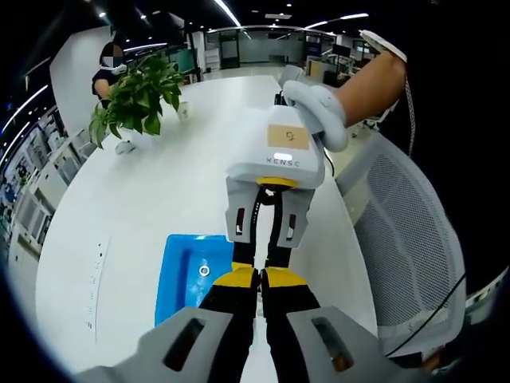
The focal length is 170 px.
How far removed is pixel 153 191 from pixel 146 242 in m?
0.15

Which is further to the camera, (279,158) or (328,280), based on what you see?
(328,280)

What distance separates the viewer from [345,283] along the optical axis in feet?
0.77

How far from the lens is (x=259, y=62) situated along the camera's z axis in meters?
4.74

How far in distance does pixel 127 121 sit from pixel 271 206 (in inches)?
19.48

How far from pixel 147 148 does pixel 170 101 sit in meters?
0.21

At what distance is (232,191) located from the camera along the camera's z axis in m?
0.16

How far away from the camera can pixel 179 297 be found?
0.22 meters

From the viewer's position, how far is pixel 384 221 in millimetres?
279

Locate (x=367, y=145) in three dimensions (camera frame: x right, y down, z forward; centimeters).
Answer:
(24.0, -10.5, 30.3)

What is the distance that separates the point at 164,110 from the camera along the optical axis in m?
0.84

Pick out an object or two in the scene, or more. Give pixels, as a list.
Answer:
- mesh office chair (406, 240)

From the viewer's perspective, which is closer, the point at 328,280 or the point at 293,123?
the point at 293,123

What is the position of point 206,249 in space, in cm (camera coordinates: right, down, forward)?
(-9.1, 10.0, 27.5)

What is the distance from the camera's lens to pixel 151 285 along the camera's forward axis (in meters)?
0.23

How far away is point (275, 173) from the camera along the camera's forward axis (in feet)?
0.32

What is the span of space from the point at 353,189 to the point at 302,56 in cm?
645.2

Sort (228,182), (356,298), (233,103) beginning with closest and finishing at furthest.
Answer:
1. (228,182)
2. (356,298)
3. (233,103)
